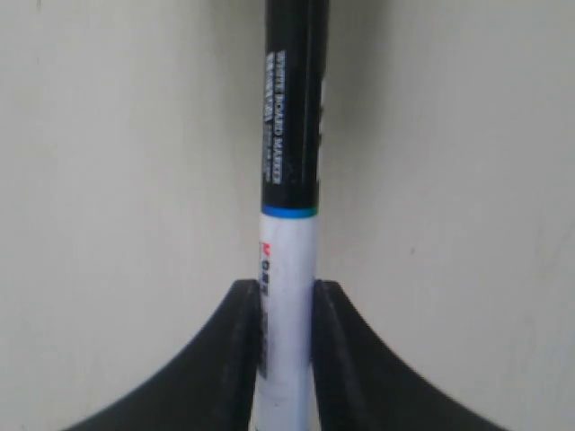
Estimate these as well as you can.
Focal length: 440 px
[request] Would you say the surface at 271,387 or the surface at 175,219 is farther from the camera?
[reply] the surface at 175,219
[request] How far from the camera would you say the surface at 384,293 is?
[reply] 16.8 centimetres
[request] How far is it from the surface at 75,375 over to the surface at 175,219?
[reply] 9.5 centimetres
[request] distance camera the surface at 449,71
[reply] 13.7 centimetres
